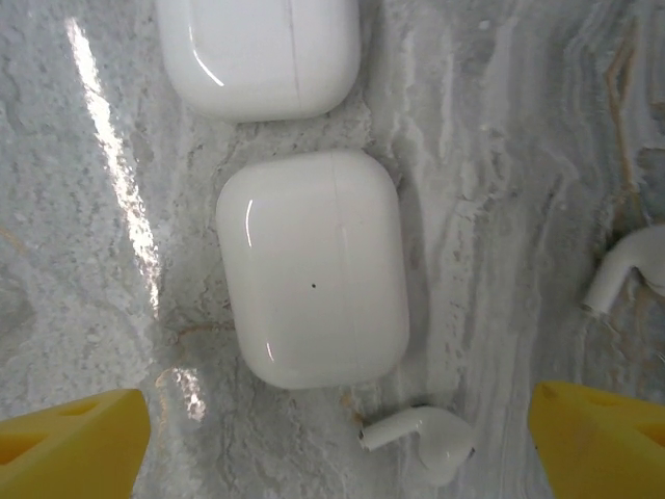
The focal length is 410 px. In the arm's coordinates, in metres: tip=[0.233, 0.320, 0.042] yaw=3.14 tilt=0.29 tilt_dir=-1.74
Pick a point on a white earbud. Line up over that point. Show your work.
White earbud: at (424, 436)
Where the gripper would land: (336, 386)
Error right in the picture: about 0.026 m
Error up in the picture: about -0.023 m
Picture right, in the arm's axes = (cos(yaw), sin(yaw)) = (cos(3.14), sin(3.14)) = (-1.000, 0.002)
Picture up, in the arm's axes = (-sin(yaw), cos(yaw)) = (-0.002, -1.000)
Move = error right * picture right + error up * picture up = 0.026 * (-1.000, 0.002) + (-0.023) * (-0.002, -1.000) = (-0.026, 0.023) m
Target = tip + move = (0.233, 0.320) + (-0.026, 0.023) = (0.207, 0.343) m
Distance to move = sqrt((-0.026)^2 + 0.023^2) = 0.035 m
Already lined up (within 0.02 m)? 0.035 >= 0.02, so no
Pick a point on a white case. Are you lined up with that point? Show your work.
White case: at (312, 265)
Where the gripper would land: (336, 386)
Error right in the picture: about -0.005 m
Error up in the picture: about 0.031 m
Picture right, in the arm's axes = (cos(yaw), sin(yaw)) = (cos(3.14), sin(3.14)) = (-1.000, 0.002)
Picture up, in the arm's axes = (-sin(yaw), cos(yaw)) = (-0.002, -1.000)
Move = error right * picture right + error up * picture up = -0.005 * (-1.000, 0.002) + 0.031 * (-0.002, -1.000) = (0.005, -0.031) m
Target = tip + move = (0.233, 0.320) + (0.005, -0.031) = (0.238, 0.289) m
Distance to move = sqrt(0.005^2 + (-0.031)^2) = 0.031 m
Lined up (within 0.02 m)? 0.031 >= 0.02, so no
